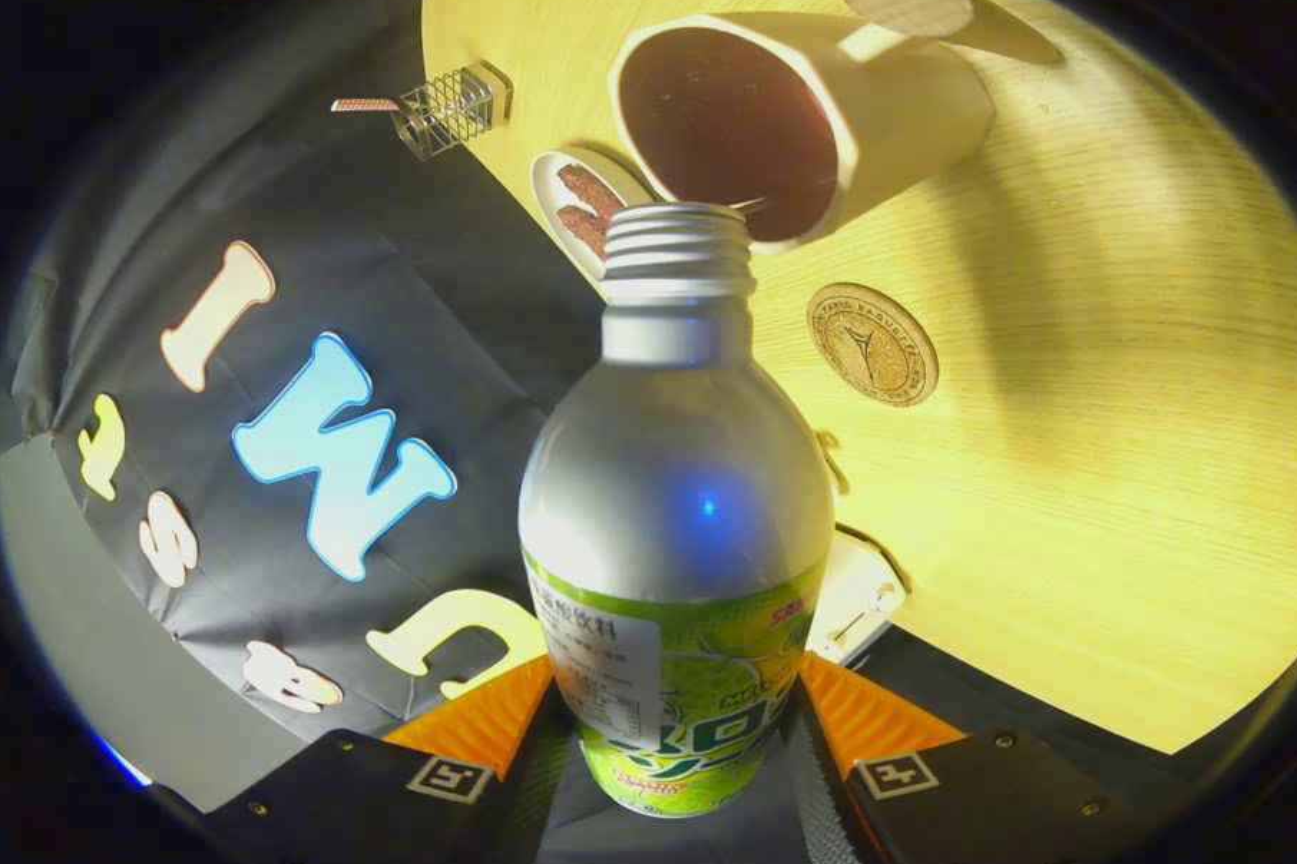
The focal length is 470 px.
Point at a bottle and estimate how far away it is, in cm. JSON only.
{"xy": [674, 535], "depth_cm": 7.2}
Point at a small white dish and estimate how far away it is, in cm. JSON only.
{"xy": [559, 197], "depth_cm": 37.1}
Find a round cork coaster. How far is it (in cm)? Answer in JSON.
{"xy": [873, 344], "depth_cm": 25.8}
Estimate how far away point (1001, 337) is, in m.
0.18
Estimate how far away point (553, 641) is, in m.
0.10
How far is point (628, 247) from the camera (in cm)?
7.4
